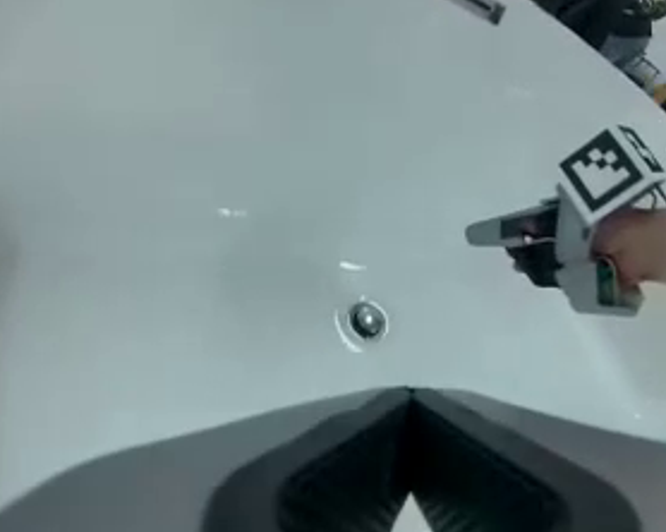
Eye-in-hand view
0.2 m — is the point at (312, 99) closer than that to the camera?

no

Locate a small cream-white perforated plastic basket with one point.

small cream-white perforated plastic basket not visible

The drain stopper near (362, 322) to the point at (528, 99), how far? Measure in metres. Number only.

0.414

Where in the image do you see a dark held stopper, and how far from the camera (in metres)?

not found

